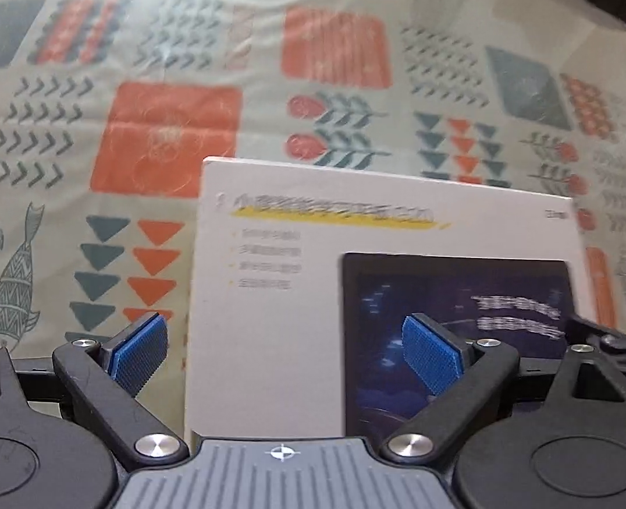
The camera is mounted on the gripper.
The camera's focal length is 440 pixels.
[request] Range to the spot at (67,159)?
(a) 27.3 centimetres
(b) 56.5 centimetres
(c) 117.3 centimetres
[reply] a
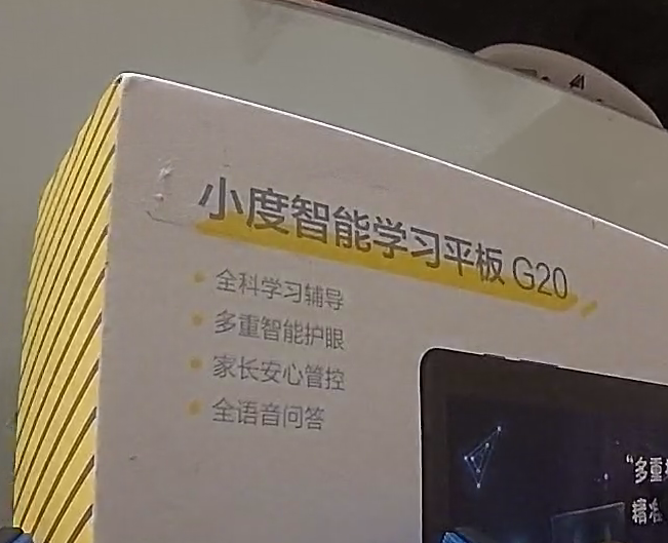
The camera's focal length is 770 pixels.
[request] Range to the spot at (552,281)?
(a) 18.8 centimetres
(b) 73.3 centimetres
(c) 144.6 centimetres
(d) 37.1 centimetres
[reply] a
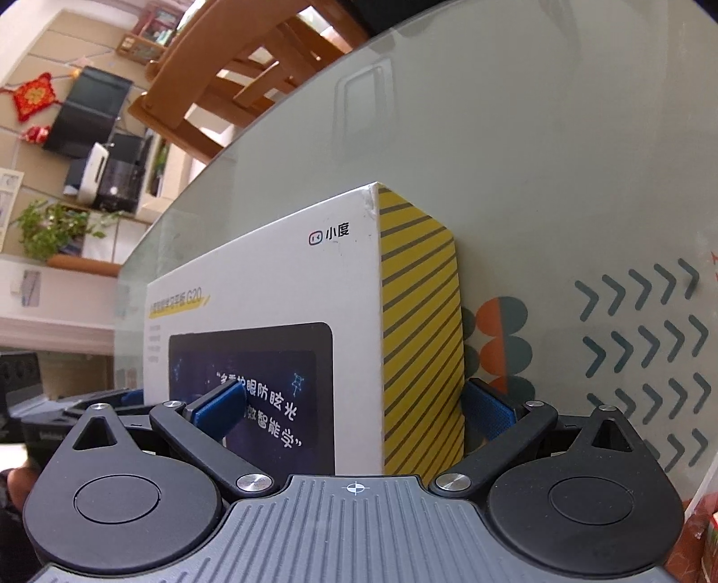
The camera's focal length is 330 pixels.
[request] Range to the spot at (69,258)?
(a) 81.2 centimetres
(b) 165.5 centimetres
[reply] b
